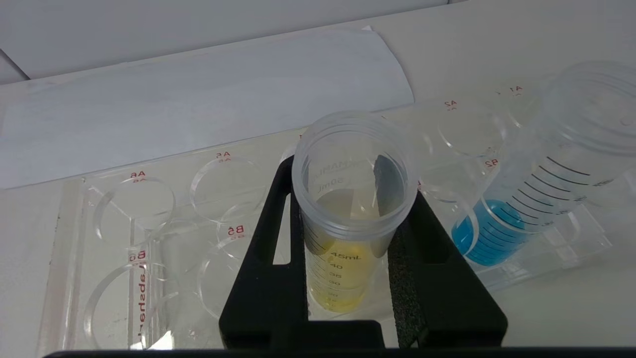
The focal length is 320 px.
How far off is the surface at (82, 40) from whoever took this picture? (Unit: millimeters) about 260 mm
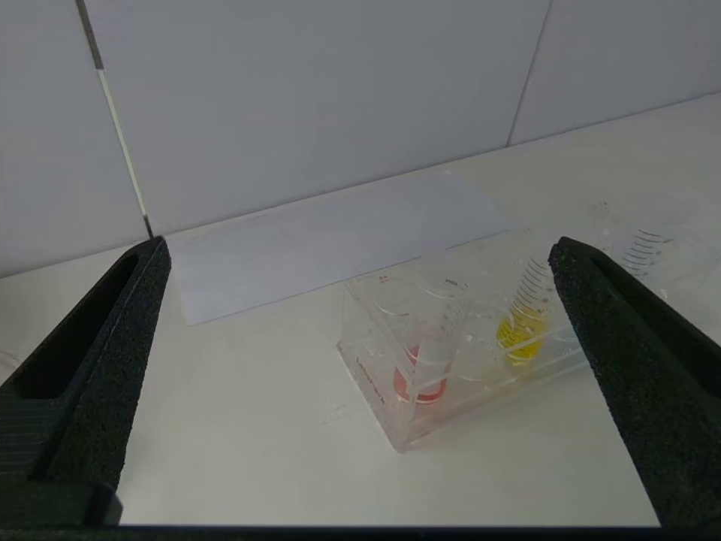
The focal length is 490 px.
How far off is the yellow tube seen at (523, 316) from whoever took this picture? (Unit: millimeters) about 296 mm
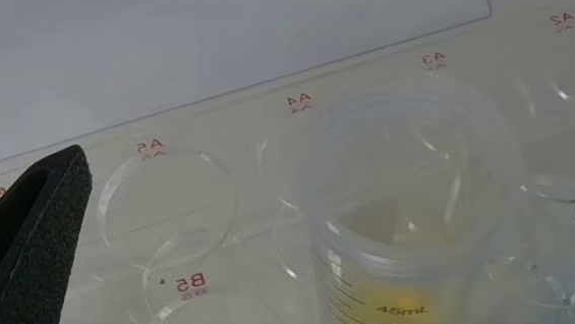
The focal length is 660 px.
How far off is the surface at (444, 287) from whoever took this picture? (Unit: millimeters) about 97 mm
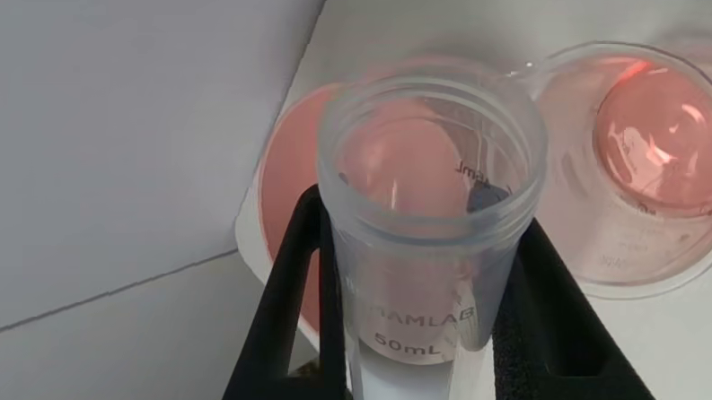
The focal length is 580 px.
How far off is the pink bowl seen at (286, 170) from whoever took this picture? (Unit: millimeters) about 337 mm
